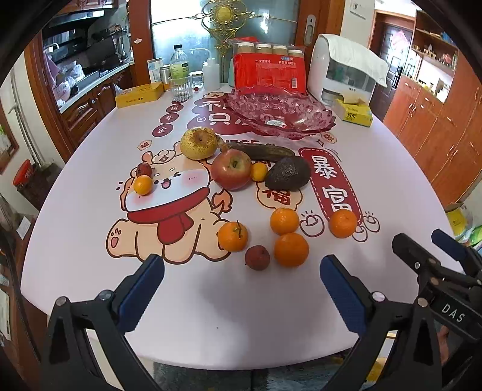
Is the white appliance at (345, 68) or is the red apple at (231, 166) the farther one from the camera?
white appliance
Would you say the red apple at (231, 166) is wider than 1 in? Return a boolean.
True
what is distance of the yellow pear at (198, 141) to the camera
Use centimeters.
31.2
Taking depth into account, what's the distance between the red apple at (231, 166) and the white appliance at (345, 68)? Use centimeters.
60.3
